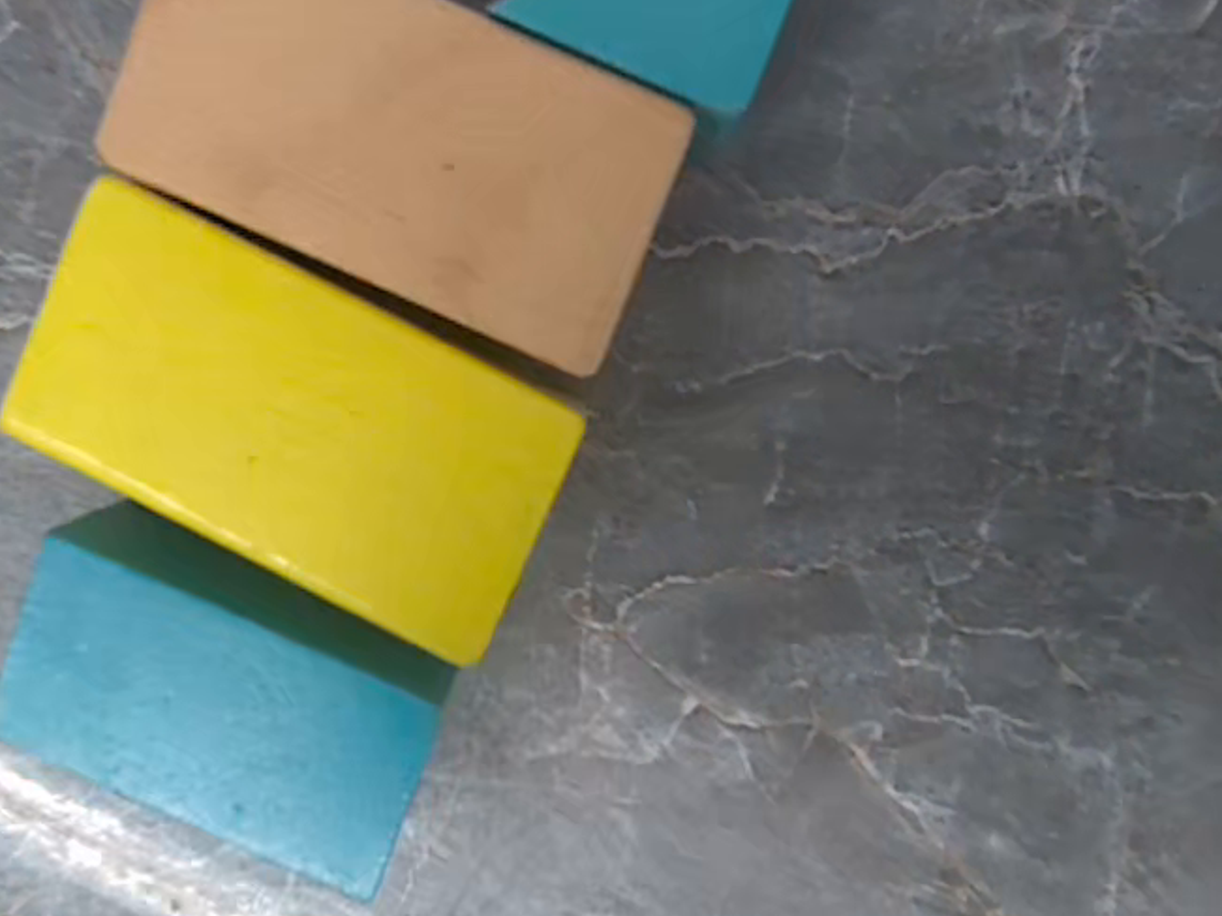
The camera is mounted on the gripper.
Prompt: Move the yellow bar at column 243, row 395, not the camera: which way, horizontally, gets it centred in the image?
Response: right

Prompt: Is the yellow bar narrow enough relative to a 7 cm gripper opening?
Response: yes

